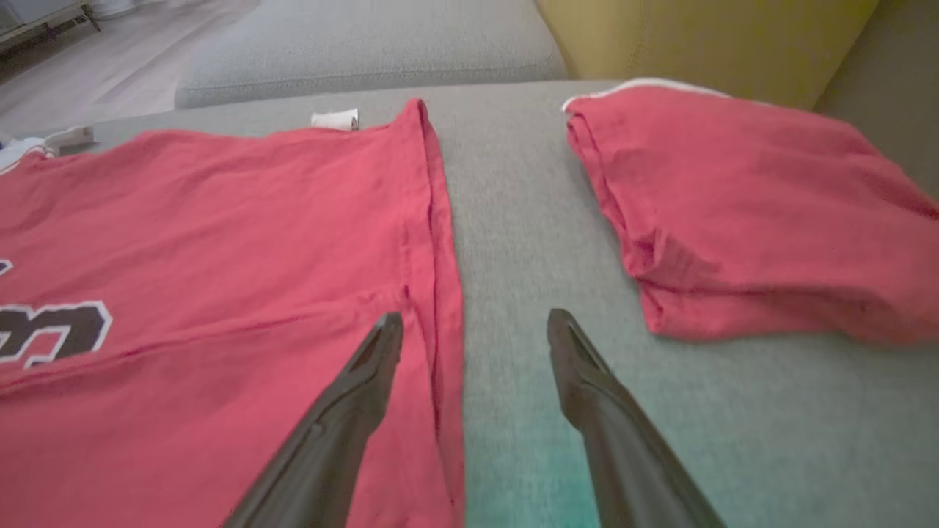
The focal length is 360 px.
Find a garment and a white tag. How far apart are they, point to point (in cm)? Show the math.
Garment: at (774, 222), depth: about 14.5 cm
White tag: at (337, 119), depth: about 24.8 cm
Offset in the image plane: about 23.5 cm
Depth offset = 24.8 - 14.5 = 10.3 cm
Straight-line distance = sqrt(offset in the image plane^2 + depth offset^2) = sqrt(23.5^2 + 10.3^2) = 25.7 cm
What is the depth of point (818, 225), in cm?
14.2
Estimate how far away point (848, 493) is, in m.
0.112
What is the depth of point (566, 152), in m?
0.227
